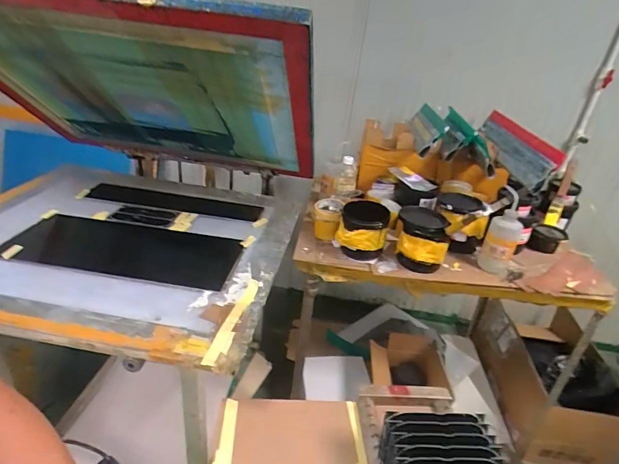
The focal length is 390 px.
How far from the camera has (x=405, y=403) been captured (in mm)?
738

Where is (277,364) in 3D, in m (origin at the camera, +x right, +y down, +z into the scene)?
(-0.142, 0.597, 1.762)

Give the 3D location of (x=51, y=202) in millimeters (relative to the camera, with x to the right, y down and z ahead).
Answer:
(-691, -78, 1051)

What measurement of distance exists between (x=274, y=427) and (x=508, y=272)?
74.0 cm

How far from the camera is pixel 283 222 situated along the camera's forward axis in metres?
1.113

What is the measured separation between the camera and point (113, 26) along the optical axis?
0.703 meters

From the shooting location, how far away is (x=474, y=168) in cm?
136.2

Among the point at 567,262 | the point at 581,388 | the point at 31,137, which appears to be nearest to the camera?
the point at 567,262

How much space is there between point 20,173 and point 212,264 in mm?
1132

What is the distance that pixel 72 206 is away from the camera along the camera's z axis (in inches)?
41.38

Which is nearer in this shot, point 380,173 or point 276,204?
point 276,204

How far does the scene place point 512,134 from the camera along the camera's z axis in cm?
138.7

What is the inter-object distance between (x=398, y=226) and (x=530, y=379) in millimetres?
903

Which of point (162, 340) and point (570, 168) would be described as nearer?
point (162, 340)

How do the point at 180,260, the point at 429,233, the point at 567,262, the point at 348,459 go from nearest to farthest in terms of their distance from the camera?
the point at 348,459, the point at 429,233, the point at 567,262, the point at 180,260

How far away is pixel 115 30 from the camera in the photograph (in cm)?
71.5

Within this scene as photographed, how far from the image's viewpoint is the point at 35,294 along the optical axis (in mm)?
748

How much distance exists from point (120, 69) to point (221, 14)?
36.6cm

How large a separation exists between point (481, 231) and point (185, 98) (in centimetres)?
84.0

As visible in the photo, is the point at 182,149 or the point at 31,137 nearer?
the point at 182,149

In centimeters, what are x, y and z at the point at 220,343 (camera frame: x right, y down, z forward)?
(-15.5, 19.5, 68.5)

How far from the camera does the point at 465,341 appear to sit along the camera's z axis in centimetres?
191.0

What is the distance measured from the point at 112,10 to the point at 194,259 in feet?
2.566
